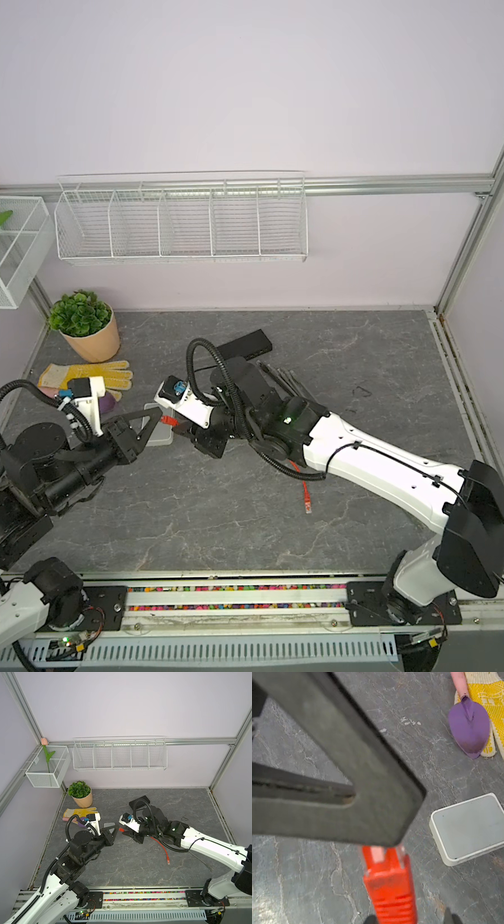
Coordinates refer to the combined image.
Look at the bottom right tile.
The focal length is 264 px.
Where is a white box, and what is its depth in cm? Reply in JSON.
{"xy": [473, 828], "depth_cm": 35.9}
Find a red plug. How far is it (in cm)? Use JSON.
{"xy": [390, 894], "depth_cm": 7.6}
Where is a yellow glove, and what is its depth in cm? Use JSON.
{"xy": [503, 717], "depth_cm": 49.0}
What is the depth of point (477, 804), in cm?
37.8
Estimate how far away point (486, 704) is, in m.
0.503
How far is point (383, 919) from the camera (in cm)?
7.8
